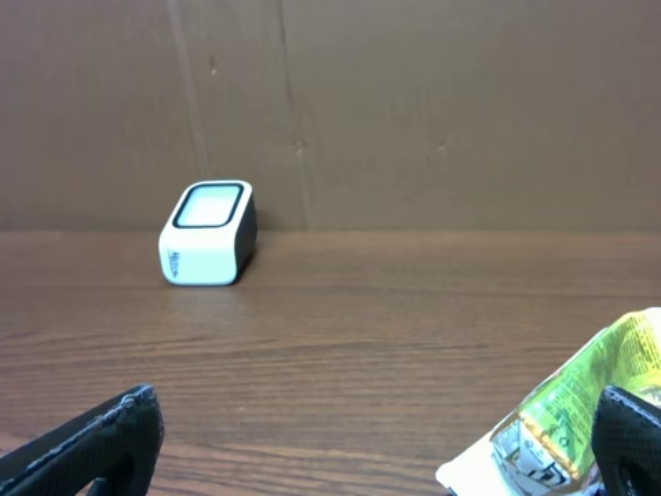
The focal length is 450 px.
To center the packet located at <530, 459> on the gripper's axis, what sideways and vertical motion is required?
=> right 74 millimetres; down 110 millimetres
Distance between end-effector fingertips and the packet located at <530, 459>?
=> 155 millimetres
